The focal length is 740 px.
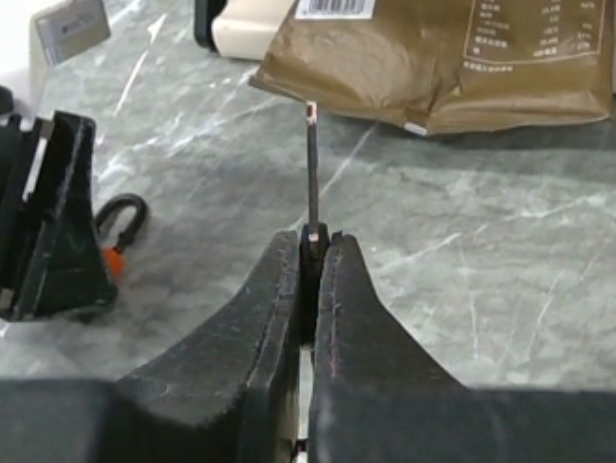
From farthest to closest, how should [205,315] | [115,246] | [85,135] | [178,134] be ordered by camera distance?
[178,134] → [115,246] → [205,315] → [85,135]

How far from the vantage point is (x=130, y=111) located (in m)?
0.512

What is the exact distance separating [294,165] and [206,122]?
0.256 feet

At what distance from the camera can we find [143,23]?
0.558m

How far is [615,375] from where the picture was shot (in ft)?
1.077

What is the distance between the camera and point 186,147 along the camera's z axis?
0.478m

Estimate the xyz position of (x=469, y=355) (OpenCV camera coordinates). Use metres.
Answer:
(0.077, 0.058, 0.354)

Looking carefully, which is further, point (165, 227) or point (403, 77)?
point (165, 227)

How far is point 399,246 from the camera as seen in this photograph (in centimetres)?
39.4

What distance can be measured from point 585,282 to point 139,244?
25.5 centimetres

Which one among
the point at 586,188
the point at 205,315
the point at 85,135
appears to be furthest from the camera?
the point at 205,315

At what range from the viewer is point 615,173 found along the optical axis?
376 millimetres

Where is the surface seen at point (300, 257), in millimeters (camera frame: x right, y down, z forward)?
(-1, 4, 129)

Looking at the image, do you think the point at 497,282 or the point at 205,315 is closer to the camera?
the point at 497,282

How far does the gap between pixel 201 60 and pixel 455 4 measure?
196mm

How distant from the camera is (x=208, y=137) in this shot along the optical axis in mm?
476

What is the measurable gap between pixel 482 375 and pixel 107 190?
0.874ft

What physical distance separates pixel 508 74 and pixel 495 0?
0.051 m

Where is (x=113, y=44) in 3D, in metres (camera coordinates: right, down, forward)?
(-0.149, -0.143, 0.557)

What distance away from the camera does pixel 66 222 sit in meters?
0.365

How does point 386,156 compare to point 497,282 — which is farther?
point 386,156

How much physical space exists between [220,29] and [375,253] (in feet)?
0.648

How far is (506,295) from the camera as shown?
362 mm
